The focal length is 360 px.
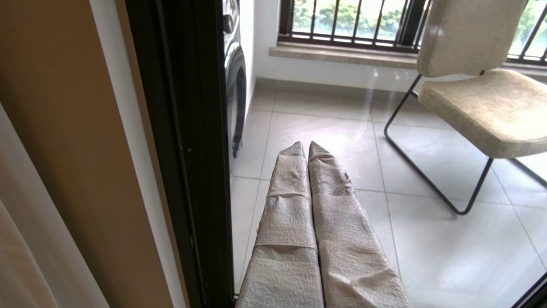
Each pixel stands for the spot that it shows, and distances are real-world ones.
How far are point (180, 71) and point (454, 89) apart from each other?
1.441m

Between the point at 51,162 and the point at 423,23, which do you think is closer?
the point at 51,162

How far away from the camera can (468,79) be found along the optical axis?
5.848ft

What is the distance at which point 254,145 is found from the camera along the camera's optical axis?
1850 mm

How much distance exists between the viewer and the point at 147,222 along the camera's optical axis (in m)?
0.691

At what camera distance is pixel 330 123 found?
2.031 meters

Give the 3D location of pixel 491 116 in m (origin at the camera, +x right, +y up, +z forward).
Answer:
(0.904, 0.153, 1.489)

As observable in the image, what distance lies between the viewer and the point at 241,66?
53.38 inches

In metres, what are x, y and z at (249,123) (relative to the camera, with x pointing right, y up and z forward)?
(-0.125, 0.154, 1.981)

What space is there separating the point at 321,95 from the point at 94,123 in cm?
177.8

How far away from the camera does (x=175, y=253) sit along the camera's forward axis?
2.888ft

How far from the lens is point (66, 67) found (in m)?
0.499

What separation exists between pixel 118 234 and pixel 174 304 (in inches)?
11.82

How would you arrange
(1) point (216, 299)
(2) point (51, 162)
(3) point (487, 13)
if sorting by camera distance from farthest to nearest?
(3) point (487, 13) > (1) point (216, 299) > (2) point (51, 162)

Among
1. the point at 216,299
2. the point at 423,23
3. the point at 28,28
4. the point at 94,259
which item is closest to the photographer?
the point at 28,28

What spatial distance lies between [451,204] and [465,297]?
0.455 metres

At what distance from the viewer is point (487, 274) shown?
138.6cm

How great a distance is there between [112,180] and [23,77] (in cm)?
20.4

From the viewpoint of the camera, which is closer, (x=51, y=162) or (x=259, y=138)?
(x=51, y=162)

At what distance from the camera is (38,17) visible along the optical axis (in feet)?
1.514

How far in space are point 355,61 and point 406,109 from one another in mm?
406

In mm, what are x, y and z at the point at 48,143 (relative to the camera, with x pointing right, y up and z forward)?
(-363, 17, 584)

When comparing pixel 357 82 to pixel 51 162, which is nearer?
pixel 51 162
